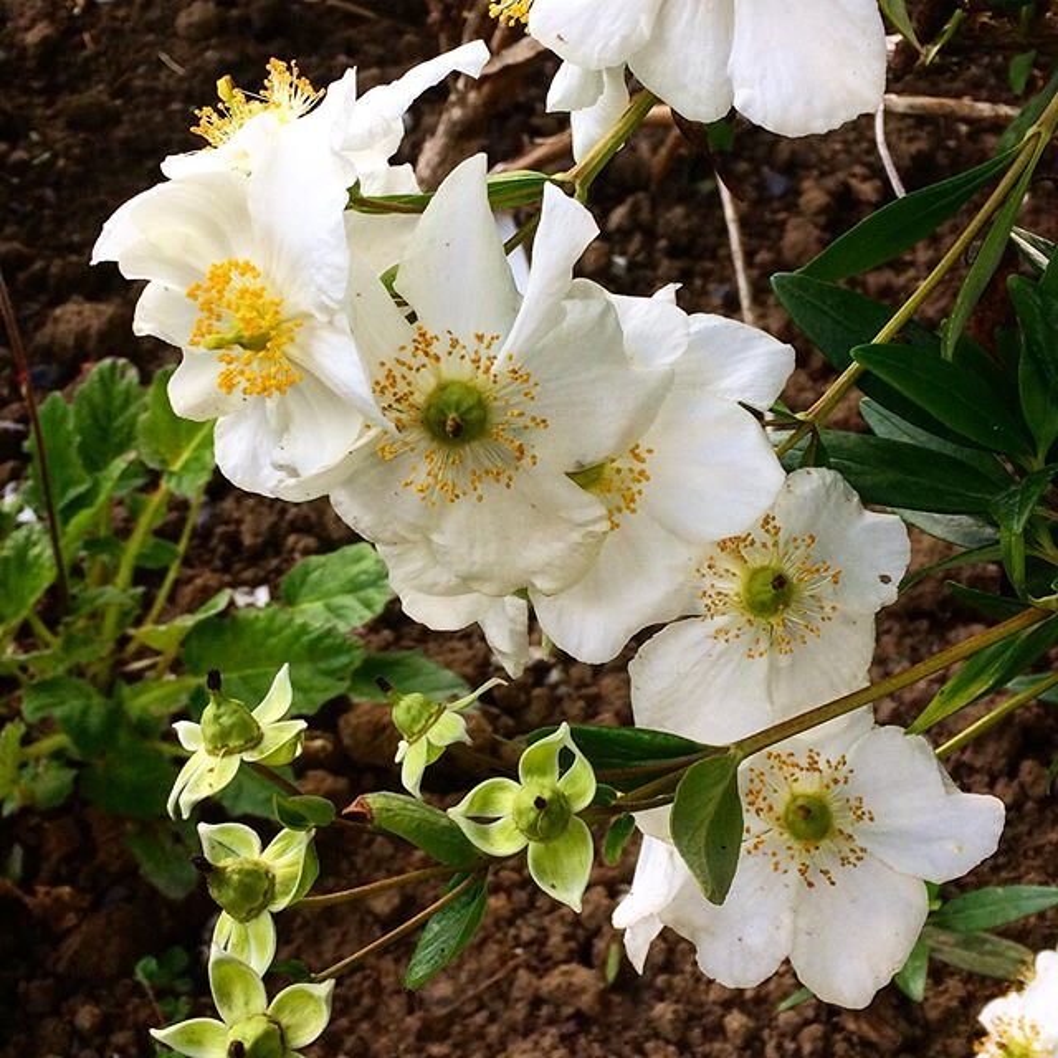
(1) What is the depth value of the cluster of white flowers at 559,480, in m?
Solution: 0.362 meters
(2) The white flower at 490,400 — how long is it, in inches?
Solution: 2.7 inches
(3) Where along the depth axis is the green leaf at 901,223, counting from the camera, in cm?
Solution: 44.1 centimeters
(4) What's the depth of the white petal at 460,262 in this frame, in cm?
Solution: 34.5 centimeters
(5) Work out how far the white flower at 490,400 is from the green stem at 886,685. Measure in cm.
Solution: 8.2 centimeters
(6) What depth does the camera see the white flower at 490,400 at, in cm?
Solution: 35.7 centimeters
